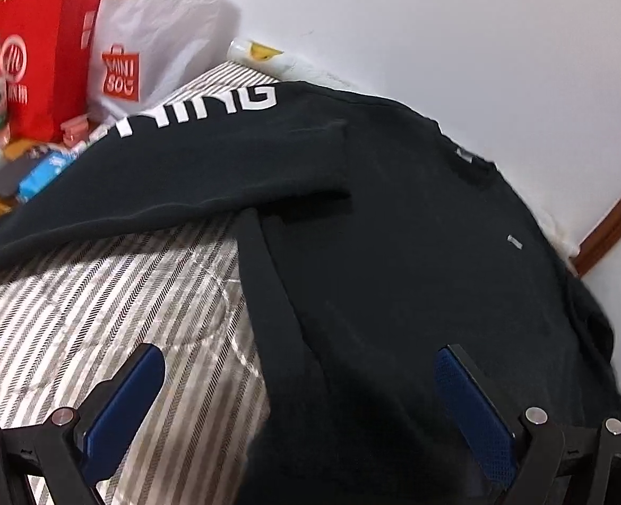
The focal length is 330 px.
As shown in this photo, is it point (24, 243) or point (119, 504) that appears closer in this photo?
point (119, 504)

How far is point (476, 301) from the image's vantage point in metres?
0.279

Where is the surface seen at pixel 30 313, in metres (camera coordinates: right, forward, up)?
(-0.146, 0.123, -0.032)

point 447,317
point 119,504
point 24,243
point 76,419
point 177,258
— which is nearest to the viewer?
point 76,419

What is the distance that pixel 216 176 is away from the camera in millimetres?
218

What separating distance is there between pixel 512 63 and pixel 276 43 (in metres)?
0.449

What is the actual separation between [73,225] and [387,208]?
0.268 m

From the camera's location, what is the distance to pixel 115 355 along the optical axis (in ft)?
0.445

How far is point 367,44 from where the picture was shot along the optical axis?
49.0 cm

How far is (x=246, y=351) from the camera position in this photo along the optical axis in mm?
171

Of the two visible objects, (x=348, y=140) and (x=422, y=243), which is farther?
(x=348, y=140)

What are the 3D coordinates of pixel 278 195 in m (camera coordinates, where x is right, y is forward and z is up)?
(-0.022, 0.226, 0.040)

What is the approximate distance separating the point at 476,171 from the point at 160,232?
1.782 feet

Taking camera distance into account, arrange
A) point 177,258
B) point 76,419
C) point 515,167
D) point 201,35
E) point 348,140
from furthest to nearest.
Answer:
point 515,167
point 201,35
point 348,140
point 177,258
point 76,419

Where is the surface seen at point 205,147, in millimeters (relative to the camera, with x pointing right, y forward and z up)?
(-86, 250, 87)

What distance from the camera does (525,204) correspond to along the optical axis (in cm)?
56.3

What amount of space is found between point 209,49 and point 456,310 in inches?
21.21

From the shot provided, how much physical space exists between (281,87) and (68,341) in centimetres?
40.4

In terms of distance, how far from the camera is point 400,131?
49.1 cm

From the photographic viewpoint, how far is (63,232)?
14.4 cm

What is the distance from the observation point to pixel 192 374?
5.85 inches

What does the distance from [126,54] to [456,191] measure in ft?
1.825

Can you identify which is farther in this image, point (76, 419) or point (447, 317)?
point (447, 317)
